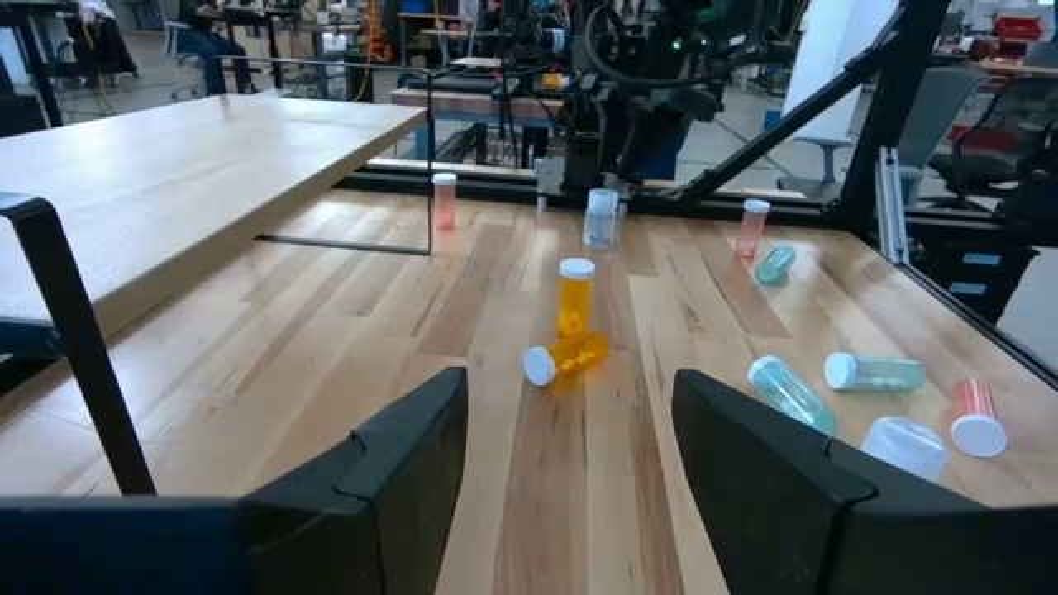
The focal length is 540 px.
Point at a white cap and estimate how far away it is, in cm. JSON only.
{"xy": [979, 435], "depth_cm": 33.3}
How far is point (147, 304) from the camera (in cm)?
17.5
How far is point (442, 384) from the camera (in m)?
0.10
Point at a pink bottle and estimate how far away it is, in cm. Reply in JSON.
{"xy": [442, 179], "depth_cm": 61.7}
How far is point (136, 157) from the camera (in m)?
0.29
